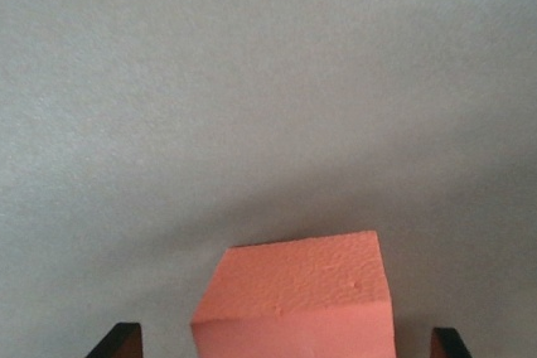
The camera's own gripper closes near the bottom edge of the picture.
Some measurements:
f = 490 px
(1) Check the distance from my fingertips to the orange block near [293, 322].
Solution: about 3.8 centimetres
